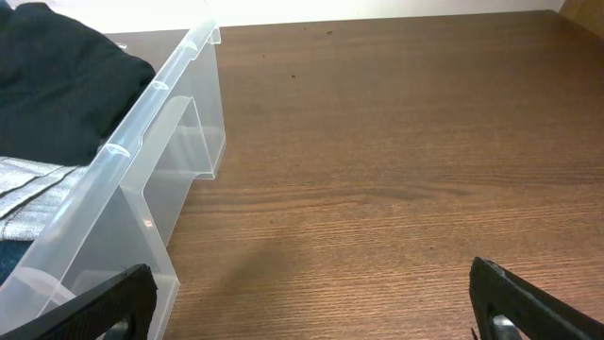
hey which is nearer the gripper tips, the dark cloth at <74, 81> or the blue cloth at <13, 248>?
The blue cloth
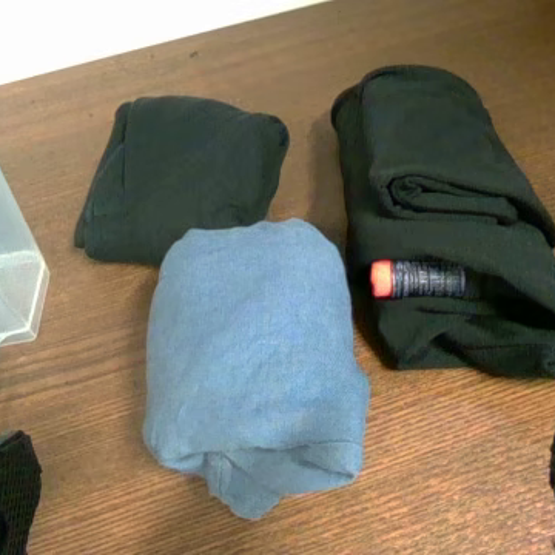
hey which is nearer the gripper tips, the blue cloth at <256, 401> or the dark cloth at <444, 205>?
The blue cloth
